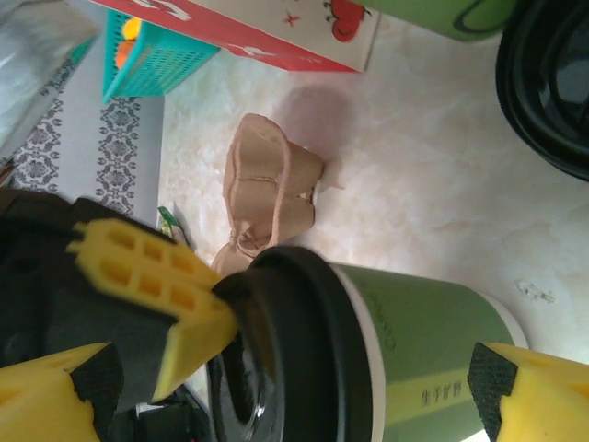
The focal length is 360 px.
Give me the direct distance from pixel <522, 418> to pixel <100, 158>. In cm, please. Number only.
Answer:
77.2
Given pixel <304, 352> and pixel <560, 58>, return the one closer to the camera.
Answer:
pixel <304, 352>
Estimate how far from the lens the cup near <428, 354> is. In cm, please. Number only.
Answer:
11.7
